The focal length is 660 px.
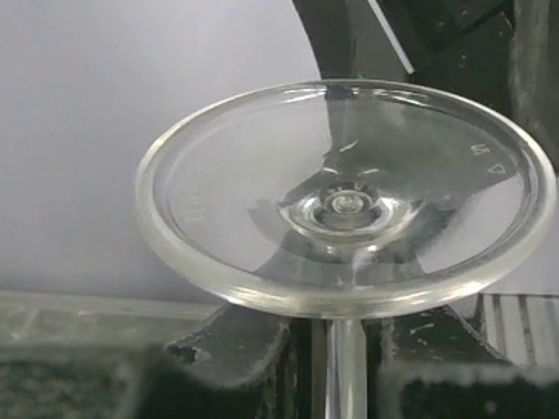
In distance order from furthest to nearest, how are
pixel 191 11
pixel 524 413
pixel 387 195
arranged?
1. pixel 191 11
2. pixel 387 195
3. pixel 524 413

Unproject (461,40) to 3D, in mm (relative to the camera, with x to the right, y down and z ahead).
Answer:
(58, -54, 202)

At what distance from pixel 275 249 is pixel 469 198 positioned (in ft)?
0.110

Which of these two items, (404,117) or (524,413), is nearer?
(524,413)

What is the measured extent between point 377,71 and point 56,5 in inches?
20.22

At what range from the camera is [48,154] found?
2.409ft

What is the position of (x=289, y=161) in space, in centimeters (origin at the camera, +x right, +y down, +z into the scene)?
(0.2, -0.9, 12.5)

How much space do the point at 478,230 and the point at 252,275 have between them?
3.5 centimetres

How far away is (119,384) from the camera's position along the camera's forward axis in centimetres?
3.6

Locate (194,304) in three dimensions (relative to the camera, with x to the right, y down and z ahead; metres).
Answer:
(-0.091, 0.105, 0.772)

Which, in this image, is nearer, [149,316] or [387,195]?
[387,195]

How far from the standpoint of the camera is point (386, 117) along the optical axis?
0.130 metres

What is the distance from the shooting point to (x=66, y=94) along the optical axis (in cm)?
68.7

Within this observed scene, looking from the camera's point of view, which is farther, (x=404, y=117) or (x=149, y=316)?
(x=149, y=316)

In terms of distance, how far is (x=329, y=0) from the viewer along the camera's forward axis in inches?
8.30

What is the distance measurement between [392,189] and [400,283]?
0.029 meters

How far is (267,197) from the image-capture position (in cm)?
11.7

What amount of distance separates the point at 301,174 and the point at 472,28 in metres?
0.106

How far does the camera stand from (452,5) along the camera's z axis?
200 mm

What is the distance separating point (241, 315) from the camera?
0.318 feet

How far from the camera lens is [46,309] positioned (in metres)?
0.781

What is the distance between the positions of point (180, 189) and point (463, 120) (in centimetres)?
5.4

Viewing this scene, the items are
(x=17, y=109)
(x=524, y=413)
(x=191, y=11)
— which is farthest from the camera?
(x=17, y=109)
